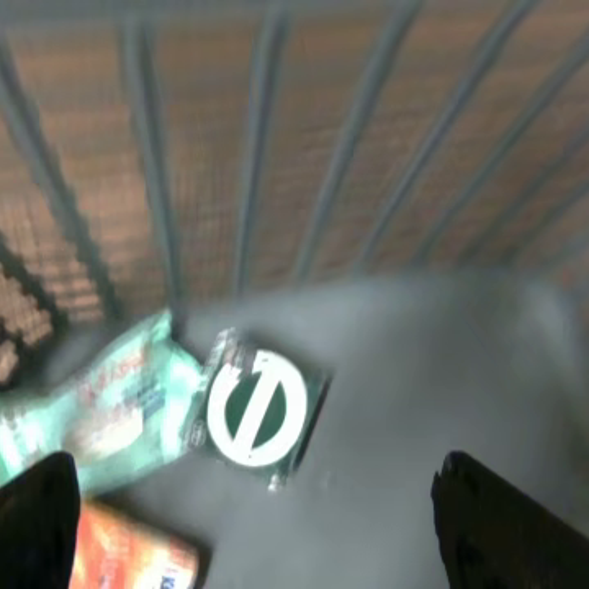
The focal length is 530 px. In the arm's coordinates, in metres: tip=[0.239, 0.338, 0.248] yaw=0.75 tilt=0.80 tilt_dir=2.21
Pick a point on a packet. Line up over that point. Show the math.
Packet: at (115, 416)
Where the gripper would land: (208, 480)
Offset right in the picture ≈ -0.051 m
Offset up in the picture ≈ 0.032 m
Picture right, in the arm's axes = (cos(yaw), sin(yaw)) = (cos(0.75), sin(0.75)) = (0.732, 0.682)
Picture up, in the arm's axes = (-sin(yaw), cos(yaw)) = (-0.682, 0.732)
Move = offset right · picture right + offset up · picture up = -0.051 · (0.732, 0.682) + 0.032 · (-0.682, 0.732) = (-0.059, -0.011) m
Target = tip + move = (0.239, 0.338) + (-0.059, -0.011) = (0.180, 0.327) m
Distance to move = √((-0.059)² + (-0.011)²) = 0.060 m
Already lined up (within 0.02 m)? 0.060 ≥ 0.02, so no
